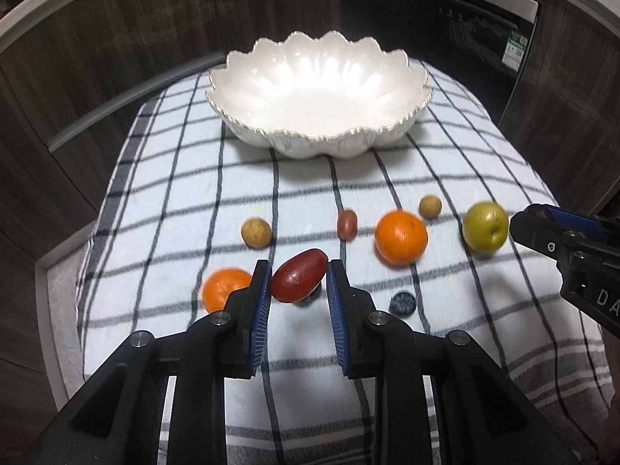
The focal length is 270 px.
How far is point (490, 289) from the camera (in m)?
0.190
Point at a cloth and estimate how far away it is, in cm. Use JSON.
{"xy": [186, 184], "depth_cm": 28.6}
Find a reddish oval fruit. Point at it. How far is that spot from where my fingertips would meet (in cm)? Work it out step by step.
Where the fingertips would meet: pixel (298, 269), depth ~ 13.1 cm
Reddish oval fruit: pixel (297, 276), depth ~ 11.2 cm
Forward = object depth - fingertip depth = 11.2 - 13.1 = -1.9 cm
Right of the fingertips ~ 0.0 cm
Down from the fingertips ~ -0.2 cm
Straight-line distance = sqrt(forward**2 + right**2 + down**2) = sqrt((-1.9)**2 + 0.0**2 + (-0.2)**2) = 1.9 cm
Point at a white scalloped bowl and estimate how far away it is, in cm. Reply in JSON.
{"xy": [305, 98], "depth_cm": 37.4}
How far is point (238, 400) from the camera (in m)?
0.152
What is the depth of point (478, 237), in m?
0.195
